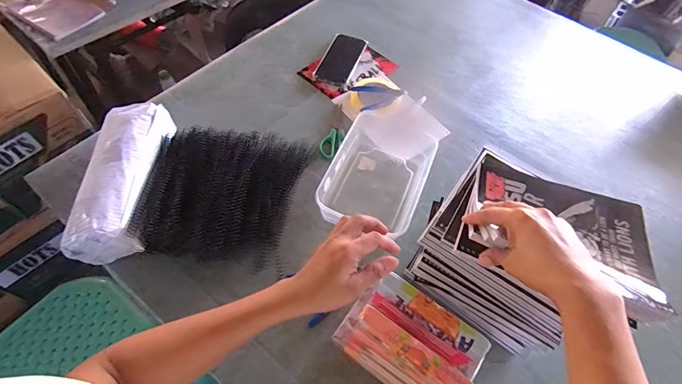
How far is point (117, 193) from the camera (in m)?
0.559
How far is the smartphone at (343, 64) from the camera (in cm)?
85.7
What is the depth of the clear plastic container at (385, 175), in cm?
66.9
